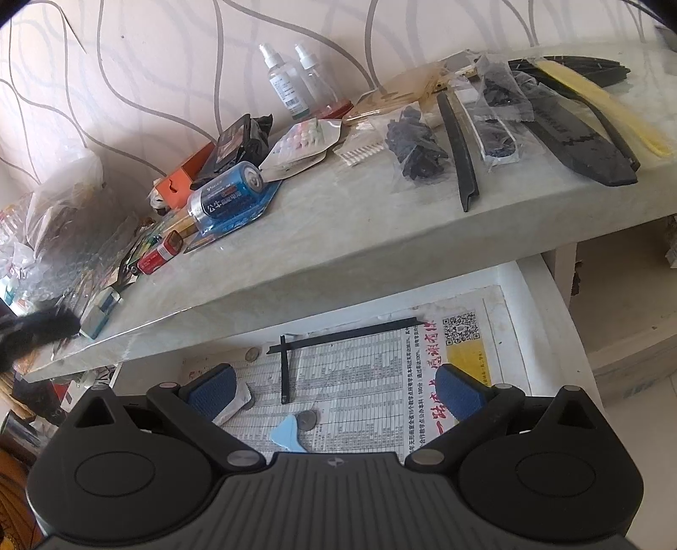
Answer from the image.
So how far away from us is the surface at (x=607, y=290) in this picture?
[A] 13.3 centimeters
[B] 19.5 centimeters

B

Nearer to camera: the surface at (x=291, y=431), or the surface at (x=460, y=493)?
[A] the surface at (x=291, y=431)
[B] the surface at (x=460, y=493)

B

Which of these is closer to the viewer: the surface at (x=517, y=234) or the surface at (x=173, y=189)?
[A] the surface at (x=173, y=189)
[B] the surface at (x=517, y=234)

B

